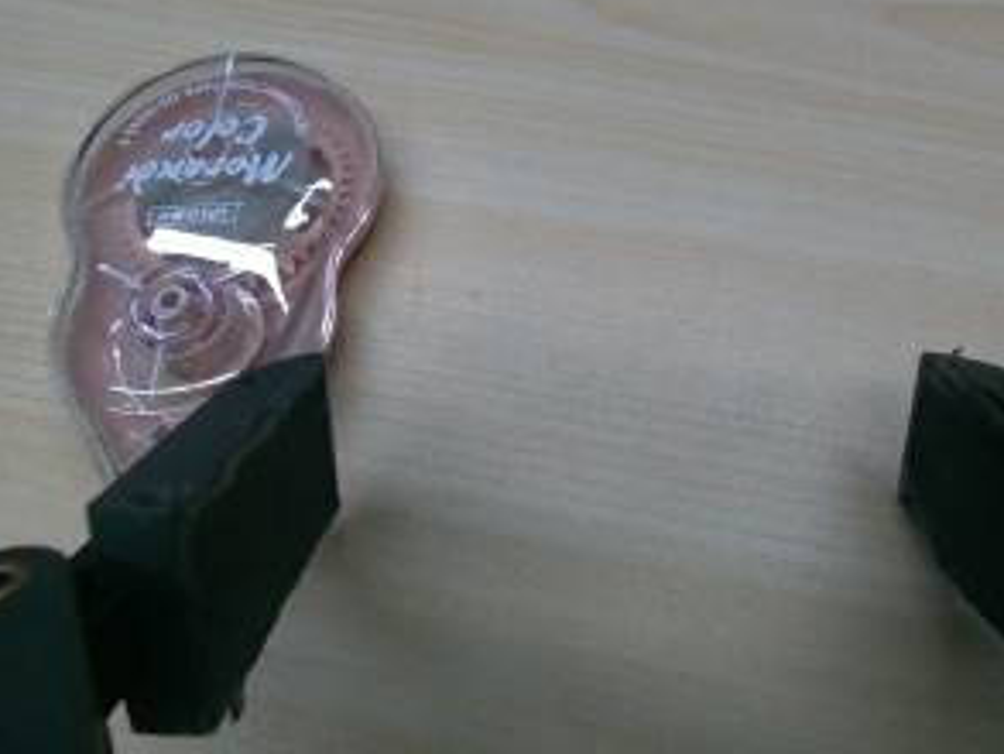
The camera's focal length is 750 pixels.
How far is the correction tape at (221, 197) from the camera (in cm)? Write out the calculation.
True size ≈ 5.7 cm
Opposite edges: (54, 325), (372, 134)
Apparent size = √((372 - 54)² + (325 - 134)²) = 371 px
Depth = focal length × true size / apparent size = 750 × 5.7 / 371 = 11.5 cm
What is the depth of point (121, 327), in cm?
10.8
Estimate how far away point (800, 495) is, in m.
0.107
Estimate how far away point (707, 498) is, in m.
0.107
